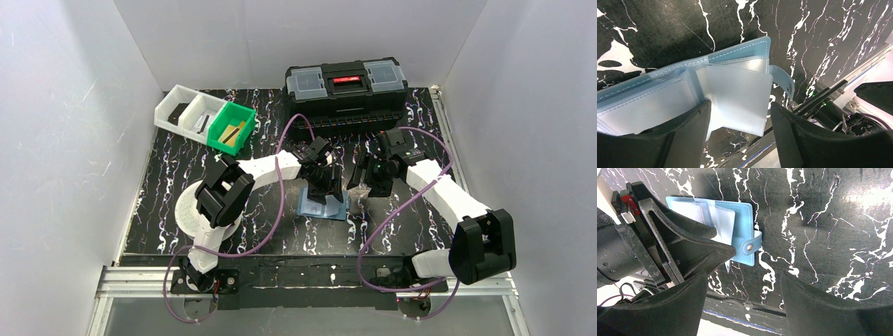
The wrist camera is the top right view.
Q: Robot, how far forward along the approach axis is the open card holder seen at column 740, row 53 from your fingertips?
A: 2.3cm.
